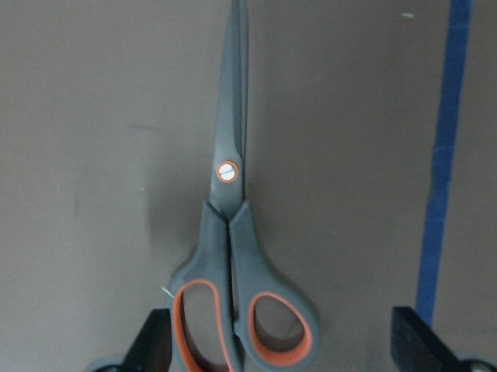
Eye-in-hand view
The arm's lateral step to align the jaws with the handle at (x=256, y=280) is 9 mm left.
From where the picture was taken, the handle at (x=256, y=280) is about 185 mm away.
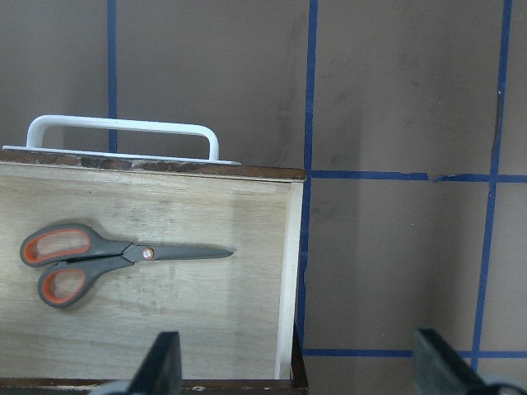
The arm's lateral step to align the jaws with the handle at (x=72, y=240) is 197 mm left.
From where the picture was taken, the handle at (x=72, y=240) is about 363 mm away.
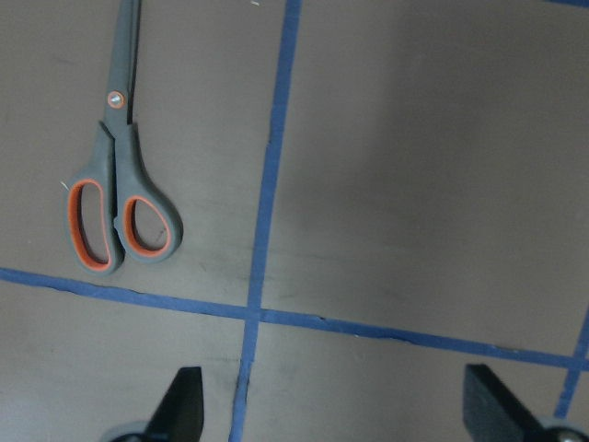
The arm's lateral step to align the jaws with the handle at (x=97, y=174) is 149 mm left.
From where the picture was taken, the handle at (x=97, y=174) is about 290 mm away.
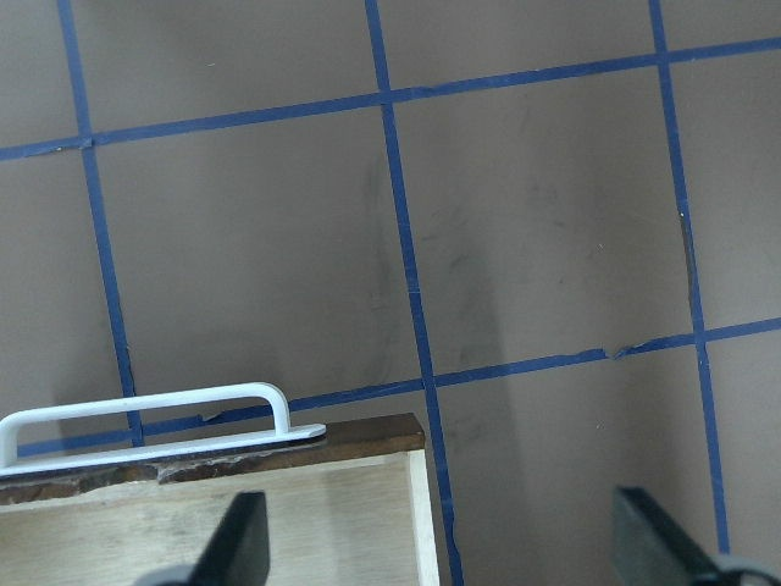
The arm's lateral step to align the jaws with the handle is 85 mm left.
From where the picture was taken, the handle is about 325 mm away.
